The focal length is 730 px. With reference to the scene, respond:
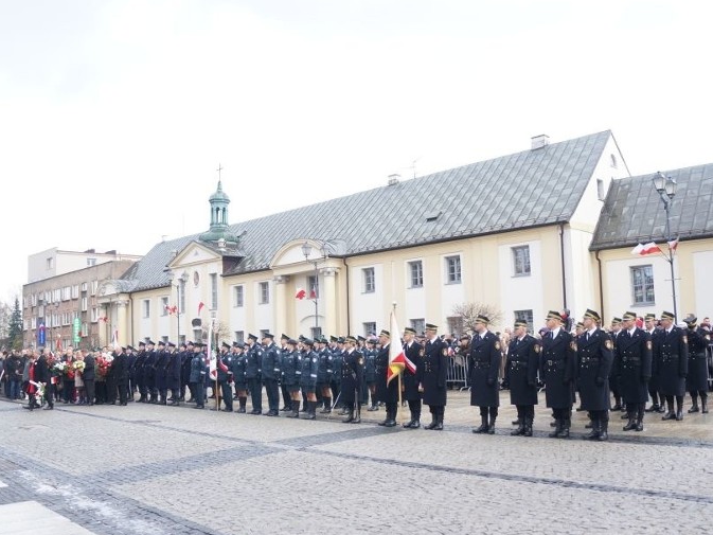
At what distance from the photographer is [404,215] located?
37502mm

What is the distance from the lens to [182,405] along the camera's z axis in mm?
21373

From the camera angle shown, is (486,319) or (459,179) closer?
(486,319)

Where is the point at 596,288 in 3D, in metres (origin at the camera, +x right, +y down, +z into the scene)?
(10.03, 0.89, 30.36)

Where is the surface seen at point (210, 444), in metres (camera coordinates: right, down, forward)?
(-2.47, 2.99, 12.31)

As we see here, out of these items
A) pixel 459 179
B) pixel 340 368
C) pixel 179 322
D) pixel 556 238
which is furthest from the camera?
pixel 179 322

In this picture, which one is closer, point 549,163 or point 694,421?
point 694,421

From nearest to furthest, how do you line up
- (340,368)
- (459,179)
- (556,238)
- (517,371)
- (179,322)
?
(517,371) < (340,368) < (556,238) < (459,179) < (179,322)

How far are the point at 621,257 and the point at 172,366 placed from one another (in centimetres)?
1844

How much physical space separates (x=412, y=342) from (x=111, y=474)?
633cm

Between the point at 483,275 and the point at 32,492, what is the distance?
24910mm

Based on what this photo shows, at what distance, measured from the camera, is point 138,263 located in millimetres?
59855

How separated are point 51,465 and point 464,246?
949 inches

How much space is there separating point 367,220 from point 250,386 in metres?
22.1

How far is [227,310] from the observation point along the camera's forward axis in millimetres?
45943

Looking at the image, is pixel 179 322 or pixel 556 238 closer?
pixel 556 238

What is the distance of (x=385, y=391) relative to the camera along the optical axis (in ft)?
47.0

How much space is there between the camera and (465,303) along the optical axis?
105 feet

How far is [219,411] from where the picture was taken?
62.2ft

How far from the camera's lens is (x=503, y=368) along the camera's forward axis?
739 inches

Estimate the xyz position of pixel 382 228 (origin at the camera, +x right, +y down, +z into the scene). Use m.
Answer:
(1.37, -2.02, 37.72)

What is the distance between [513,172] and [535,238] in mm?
5655

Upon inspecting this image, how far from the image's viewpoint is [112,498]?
8256 millimetres
